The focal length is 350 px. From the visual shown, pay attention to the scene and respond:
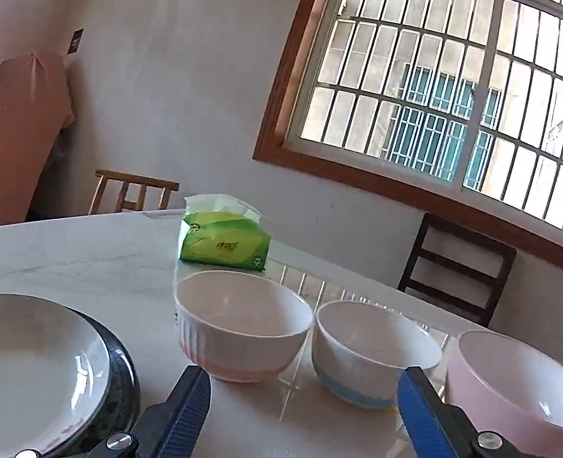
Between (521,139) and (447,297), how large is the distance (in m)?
0.672

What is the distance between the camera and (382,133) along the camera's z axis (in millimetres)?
1311

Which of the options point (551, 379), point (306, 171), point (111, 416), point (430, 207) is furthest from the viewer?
point (306, 171)

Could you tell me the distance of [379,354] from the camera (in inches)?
12.48

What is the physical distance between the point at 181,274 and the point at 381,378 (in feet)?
0.981

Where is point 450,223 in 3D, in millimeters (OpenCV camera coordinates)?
(538, -32, 1025)

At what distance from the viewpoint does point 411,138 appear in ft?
4.111

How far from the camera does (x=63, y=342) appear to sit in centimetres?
21.1

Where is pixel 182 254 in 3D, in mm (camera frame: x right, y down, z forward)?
(-146, 35, 498)

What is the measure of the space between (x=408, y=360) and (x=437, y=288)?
0.861m

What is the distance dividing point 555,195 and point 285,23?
1246mm

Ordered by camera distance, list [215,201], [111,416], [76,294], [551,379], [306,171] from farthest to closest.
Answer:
[306,171]
[215,201]
[76,294]
[551,379]
[111,416]

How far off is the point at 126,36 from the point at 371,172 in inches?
63.73

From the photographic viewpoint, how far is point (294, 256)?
65.6 cm

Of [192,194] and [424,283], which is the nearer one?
[424,283]

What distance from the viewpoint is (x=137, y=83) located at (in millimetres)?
1620

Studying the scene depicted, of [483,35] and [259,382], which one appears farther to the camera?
[483,35]

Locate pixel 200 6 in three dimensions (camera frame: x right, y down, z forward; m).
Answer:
(-0.409, -1.115, 1.430)

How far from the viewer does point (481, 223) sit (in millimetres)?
990

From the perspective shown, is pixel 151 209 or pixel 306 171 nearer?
pixel 306 171

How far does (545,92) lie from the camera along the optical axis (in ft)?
3.191

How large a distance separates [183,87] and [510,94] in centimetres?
138.2

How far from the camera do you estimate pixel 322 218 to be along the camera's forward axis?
1235mm
